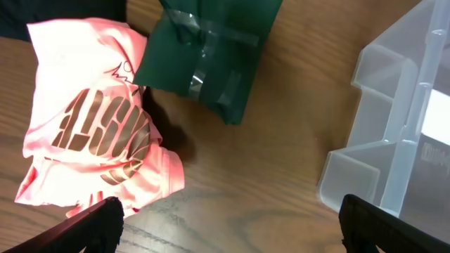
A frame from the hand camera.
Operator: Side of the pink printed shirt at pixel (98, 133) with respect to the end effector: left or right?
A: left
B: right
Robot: A
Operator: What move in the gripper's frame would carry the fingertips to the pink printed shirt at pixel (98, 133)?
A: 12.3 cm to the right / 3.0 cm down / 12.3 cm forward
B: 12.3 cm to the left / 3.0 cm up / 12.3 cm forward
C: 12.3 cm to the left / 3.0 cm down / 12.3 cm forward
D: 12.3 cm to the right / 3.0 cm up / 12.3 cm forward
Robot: C
